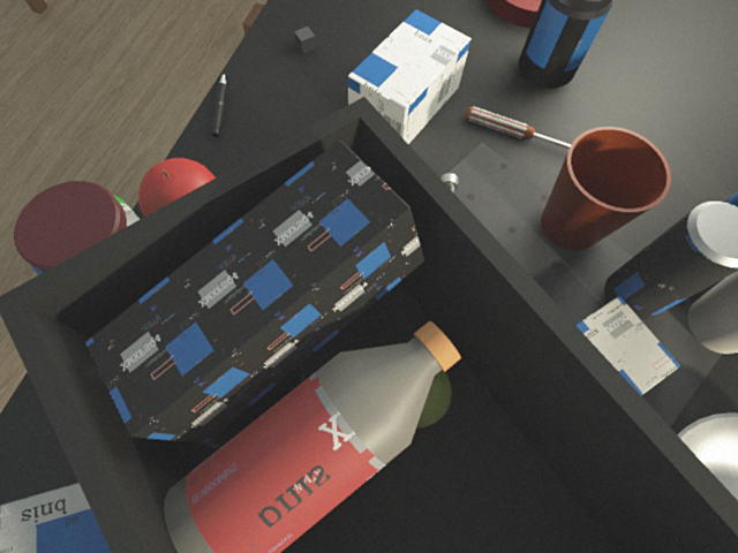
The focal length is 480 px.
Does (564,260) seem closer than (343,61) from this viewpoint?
Yes

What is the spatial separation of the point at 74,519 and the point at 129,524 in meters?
0.14

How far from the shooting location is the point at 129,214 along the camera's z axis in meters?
0.35

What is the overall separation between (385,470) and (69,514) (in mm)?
230

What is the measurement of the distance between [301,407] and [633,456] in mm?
193

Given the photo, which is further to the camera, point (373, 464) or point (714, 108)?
point (714, 108)

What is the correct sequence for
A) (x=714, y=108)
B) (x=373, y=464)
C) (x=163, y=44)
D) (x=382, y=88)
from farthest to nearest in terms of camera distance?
(x=163, y=44)
(x=714, y=108)
(x=382, y=88)
(x=373, y=464)

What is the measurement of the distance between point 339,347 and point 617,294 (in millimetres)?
259

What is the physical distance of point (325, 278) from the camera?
0.26 metres

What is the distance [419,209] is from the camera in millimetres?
331

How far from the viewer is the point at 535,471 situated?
0.40m

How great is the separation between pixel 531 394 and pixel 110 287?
0.30 meters

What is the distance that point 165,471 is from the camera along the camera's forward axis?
312 millimetres

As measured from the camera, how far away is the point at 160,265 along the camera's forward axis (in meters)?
0.32

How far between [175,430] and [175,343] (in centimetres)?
5.3

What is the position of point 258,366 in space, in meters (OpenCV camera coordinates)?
(-0.065, 0.054, 0.284)

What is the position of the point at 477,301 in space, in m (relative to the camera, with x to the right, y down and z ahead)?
(0.076, 0.017, 0.334)

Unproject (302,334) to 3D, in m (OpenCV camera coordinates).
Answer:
(-0.040, 0.035, 0.290)

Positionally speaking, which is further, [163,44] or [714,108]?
[163,44]

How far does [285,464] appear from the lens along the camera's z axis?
258mm

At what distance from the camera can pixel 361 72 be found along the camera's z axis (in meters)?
0.48

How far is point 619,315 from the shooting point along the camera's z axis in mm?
424

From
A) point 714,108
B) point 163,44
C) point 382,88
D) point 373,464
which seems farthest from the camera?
point 163,44
